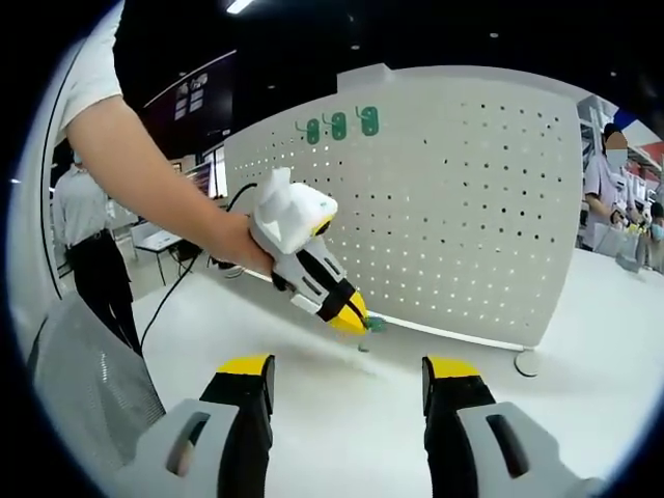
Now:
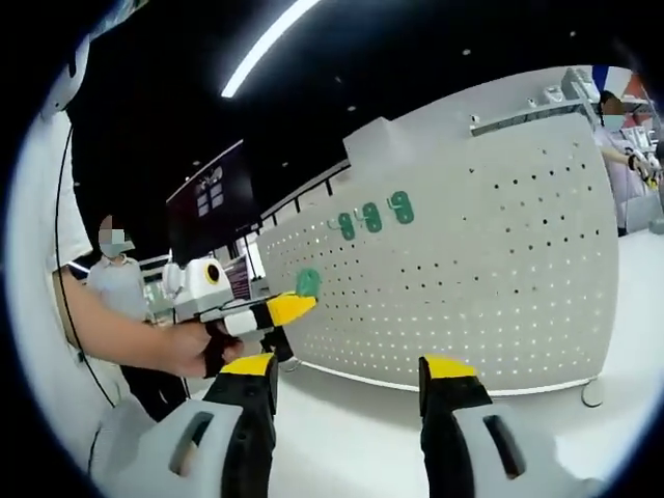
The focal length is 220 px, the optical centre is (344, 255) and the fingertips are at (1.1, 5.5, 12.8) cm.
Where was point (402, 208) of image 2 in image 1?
[368, 120]
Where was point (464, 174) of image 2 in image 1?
[437, 106]
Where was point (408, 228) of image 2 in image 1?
[371, 140]
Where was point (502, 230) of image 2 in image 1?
[463, 165]
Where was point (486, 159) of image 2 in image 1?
[462, 97]
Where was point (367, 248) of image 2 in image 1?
[328, 154]
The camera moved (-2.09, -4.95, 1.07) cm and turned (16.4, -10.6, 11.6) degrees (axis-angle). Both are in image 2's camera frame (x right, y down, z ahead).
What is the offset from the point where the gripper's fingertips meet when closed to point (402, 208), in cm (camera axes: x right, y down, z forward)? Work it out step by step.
In image 1: (368, 120)
Lens distortion: too large to triangulate
Estimated depth ≈ 28.7 cm
Right of the camera ≈ 7.9 cm
Down from the camera ≈ -6.4 cm
From the fingertips = (right, down, depth) - fingertips = (7.9, -6.4, 28.7) - (1.1, 5.5, 12.8) = (6.8, -11.9, 15.9) cm
Between the fingers? no
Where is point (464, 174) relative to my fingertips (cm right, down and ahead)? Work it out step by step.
In image 1: (437, 106)
Lens distortion: too large to triangulate
Estimated depth ≈ 22.3 cm
Right of the camera ≈ 14.4 cm
Down from the camera ≈ -9.7 cm
From the fingertips = (right, down, depth) - fingertips = (14.4, -9.7, 22.3) - (1.1, 5.5, 12.8) = (13.3, -15.2, 9.5) cm
Between the fingers? no
